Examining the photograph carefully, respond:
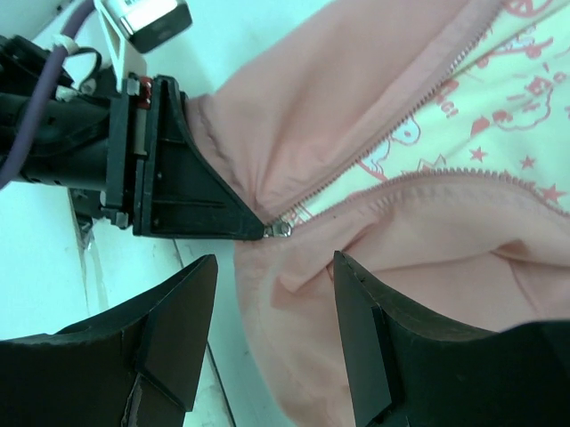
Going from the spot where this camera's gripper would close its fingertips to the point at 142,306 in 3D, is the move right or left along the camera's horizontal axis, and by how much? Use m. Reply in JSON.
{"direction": "left", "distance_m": 0.032}

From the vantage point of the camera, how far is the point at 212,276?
14.0 cm

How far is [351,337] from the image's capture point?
4.28 inches

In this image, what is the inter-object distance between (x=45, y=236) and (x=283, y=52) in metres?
0.35

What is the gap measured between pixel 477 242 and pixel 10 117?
0.877 feet

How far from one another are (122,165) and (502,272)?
23.1 centimetres

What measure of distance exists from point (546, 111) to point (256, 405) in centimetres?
26.0

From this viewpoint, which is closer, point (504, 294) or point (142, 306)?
point (142, 306)

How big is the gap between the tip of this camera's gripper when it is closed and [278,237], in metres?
0.11

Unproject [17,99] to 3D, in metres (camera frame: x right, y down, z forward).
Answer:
(-0.155, -0.067, 0.201)

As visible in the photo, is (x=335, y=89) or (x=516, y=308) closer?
(x=516, y=308)

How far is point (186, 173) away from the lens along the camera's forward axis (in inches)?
8.94

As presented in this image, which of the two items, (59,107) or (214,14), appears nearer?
(59,107)

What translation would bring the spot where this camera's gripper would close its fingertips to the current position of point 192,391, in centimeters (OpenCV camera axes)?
(-2.5, 3.7, -3.8)

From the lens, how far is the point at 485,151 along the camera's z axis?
0.21 metres

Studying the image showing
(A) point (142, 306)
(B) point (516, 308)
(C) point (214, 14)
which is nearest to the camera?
(A) point (142, 306)

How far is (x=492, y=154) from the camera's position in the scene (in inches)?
8.23

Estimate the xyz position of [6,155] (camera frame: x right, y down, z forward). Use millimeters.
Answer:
(-152, -33, 189)

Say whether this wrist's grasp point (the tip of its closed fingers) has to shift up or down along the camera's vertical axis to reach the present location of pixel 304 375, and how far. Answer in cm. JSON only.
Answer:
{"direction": "down", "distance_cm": 8.3}

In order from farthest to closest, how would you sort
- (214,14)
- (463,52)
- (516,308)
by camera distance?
1. (214,14)
2. (463,52)
3. (516,308)

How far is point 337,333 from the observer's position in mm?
229

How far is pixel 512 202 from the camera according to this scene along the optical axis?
0.598 feet

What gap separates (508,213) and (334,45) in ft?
0.50

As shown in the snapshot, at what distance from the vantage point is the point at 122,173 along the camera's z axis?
0.679ft

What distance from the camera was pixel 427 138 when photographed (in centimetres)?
23.4

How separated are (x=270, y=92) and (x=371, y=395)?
0.21 metres

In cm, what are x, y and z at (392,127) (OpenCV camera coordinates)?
(7.2, -6.1, 24.1)
